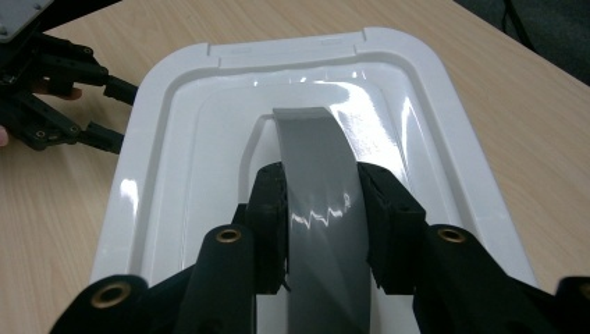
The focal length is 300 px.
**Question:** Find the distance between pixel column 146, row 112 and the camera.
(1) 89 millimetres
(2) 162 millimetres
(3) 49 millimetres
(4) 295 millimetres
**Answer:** (2) 162 millimetres

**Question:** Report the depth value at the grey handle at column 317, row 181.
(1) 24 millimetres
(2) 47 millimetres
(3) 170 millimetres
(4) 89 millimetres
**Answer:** (4) 89 millimetres

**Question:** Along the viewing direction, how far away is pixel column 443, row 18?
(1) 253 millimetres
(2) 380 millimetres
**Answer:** (2) 380 millimetres

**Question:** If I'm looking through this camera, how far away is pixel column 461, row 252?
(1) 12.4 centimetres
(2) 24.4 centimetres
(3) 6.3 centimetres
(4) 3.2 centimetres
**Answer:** (3) 6.3 centimetres

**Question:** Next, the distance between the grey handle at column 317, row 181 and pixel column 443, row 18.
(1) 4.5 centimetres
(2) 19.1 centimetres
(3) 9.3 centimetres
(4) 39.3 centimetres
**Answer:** (4) 39.3 centimetres

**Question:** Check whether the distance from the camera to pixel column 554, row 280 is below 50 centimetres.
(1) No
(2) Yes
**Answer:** (2) Yes

